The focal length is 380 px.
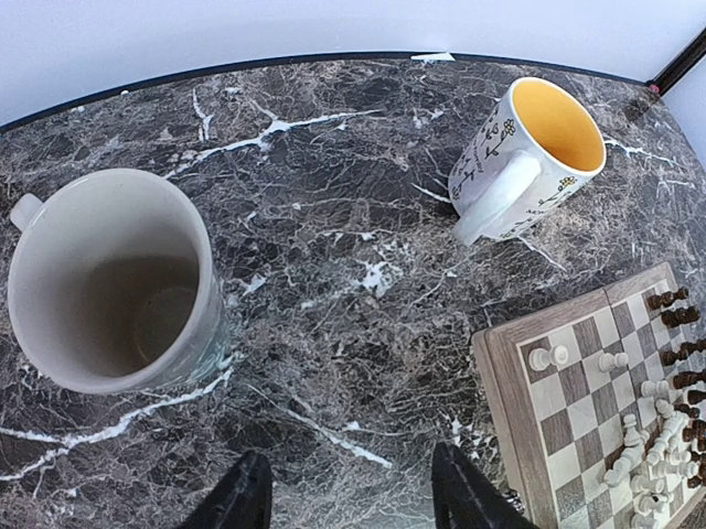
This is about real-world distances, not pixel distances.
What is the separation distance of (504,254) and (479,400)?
0.130 m

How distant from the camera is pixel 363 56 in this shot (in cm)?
37.4

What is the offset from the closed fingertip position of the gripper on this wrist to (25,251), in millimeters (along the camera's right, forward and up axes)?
(-139, 30, 60)

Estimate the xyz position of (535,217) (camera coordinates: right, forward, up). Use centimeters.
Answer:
(15.0, 26.9, 3.8)

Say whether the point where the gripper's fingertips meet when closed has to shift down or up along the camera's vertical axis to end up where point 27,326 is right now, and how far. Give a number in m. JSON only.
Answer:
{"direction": "up", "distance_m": 0.030}

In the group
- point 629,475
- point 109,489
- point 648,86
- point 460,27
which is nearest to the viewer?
point 109,489

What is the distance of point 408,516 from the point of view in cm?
23.1

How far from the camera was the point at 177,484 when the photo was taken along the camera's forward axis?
0.215 m

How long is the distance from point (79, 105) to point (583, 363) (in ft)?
1.753

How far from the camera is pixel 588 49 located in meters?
0.443

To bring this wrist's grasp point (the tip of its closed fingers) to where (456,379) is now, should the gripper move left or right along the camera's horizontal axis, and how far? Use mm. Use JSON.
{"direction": "right", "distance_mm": 83}

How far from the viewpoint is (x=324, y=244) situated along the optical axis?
0.292 metres

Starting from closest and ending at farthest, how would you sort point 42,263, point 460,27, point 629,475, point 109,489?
point 42,263 → point 109,489 → point 629,475 → point 460,27

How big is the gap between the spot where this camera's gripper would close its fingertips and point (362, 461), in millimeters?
171

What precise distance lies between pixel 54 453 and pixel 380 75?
0.459 meters

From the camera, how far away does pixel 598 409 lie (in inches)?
9.99

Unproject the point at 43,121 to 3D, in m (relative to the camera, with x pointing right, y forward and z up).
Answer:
(-0.313, 0.289, 0.151)

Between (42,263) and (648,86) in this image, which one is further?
(648,86)

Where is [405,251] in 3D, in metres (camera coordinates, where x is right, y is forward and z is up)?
(0.049, 0.301, 0.011)

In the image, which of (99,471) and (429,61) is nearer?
(99,471)

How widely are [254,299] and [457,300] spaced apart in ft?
0.518

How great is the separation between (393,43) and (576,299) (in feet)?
1.122

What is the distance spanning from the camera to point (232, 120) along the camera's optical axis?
0.319 meters

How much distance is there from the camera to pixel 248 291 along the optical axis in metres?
0.270

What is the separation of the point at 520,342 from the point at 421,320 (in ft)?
0.259

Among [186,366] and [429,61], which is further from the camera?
[429,61]

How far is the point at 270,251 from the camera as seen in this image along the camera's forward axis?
11.14 inches
